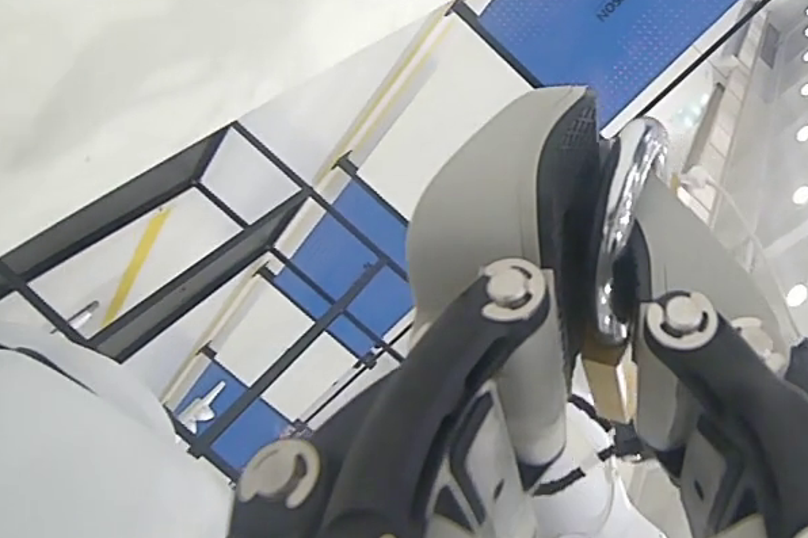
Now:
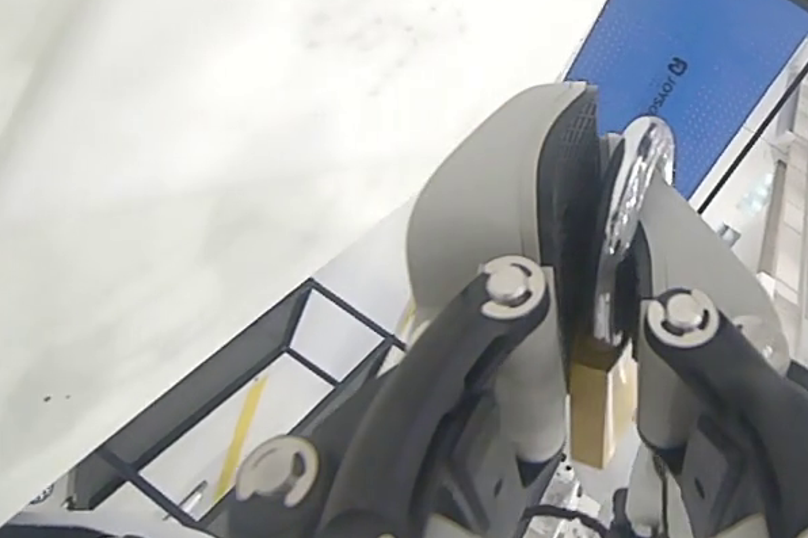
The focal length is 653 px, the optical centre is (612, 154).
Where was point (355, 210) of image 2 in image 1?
[315, 47]
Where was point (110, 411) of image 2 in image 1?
[22, 219]
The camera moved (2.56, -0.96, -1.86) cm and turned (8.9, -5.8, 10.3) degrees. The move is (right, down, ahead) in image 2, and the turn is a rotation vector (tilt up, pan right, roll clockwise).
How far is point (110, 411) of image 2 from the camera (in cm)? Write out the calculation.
In image 1: (22, 219)
Lens distortion: too large to triangulate
Depth ≈ 27.2 cm
